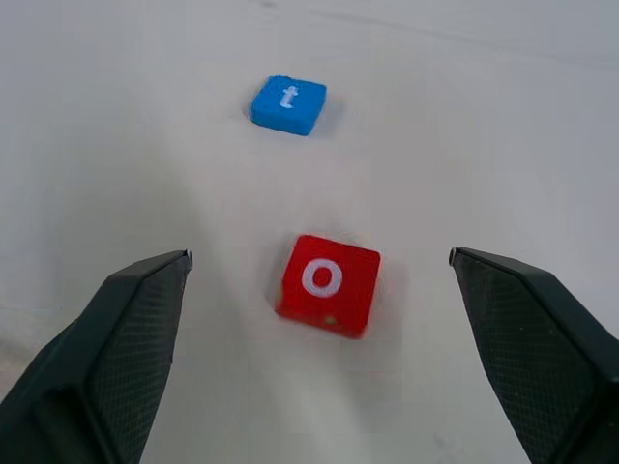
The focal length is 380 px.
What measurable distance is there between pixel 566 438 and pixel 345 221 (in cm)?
10.1

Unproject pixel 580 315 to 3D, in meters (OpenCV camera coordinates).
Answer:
(0.047, 0.014, 0.064)

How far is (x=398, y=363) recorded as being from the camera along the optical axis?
0.118 meters

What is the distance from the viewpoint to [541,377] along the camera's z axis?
2.62 inches

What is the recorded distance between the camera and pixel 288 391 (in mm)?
116

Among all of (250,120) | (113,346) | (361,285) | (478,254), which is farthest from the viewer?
(250,120)

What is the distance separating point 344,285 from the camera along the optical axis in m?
0.127

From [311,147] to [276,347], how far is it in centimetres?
9.3

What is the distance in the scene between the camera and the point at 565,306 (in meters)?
0.066

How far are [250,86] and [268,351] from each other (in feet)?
0.464

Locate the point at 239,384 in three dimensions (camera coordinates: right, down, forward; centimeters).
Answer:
(-2.0, 4.7, 11.6)

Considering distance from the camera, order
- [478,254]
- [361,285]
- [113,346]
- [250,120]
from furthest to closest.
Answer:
[250,120] → [361,285] → [478,254] → [113,346]

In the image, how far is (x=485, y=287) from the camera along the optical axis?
8.6 centimetres

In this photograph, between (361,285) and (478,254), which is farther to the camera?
(361,285)

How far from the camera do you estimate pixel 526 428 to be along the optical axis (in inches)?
2.77

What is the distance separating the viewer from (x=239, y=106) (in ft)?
0.633

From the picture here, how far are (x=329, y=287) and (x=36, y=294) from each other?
0.104 m

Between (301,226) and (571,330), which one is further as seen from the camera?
(301,226)

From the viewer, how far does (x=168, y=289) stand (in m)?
0.087

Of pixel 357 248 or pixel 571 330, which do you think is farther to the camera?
pixel 357 248

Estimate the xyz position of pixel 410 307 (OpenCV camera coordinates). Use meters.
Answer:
(0.036, 0.026, 0.128)
